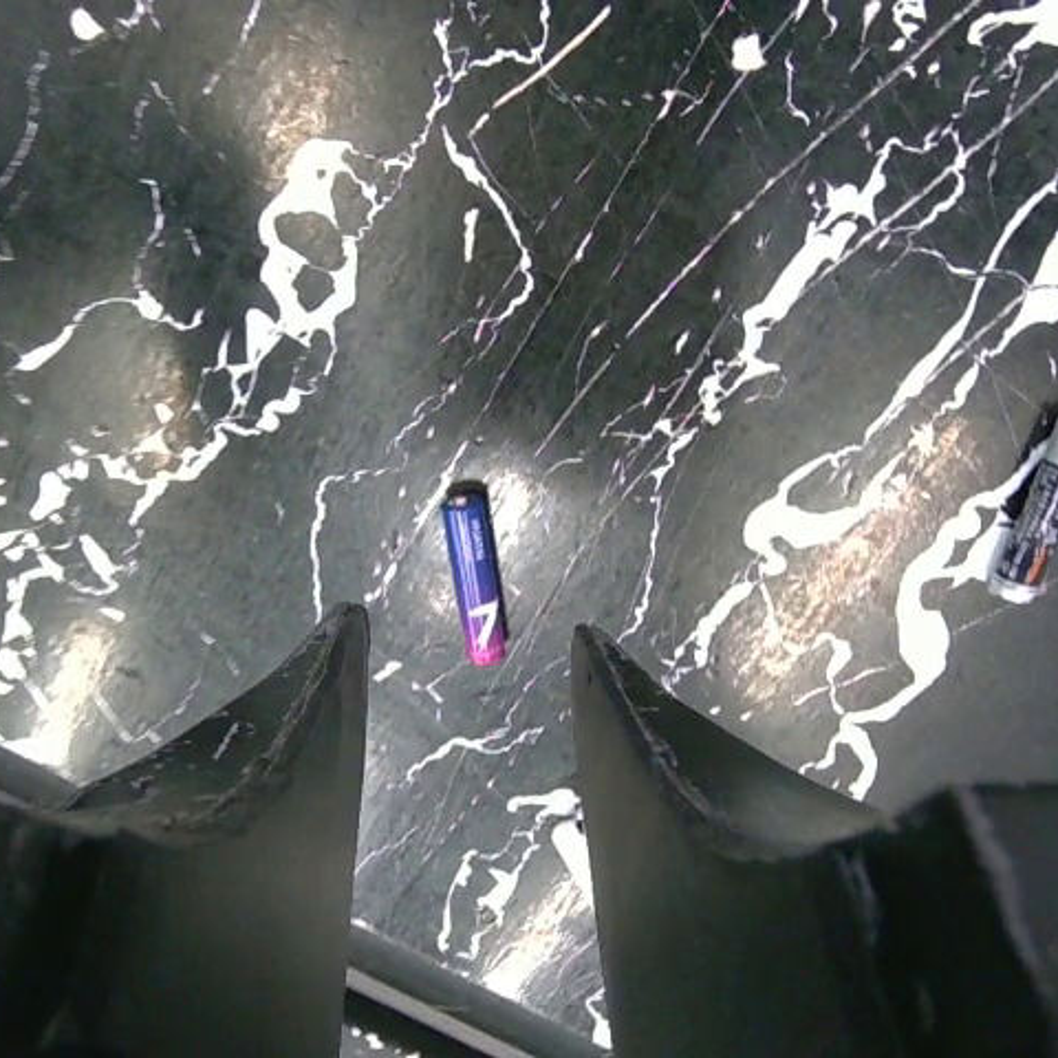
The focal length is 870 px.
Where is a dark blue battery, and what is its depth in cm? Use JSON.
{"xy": [470, 538], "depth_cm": 20.7}
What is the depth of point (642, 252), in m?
0.185
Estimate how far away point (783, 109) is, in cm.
17.1
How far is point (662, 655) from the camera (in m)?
0.222
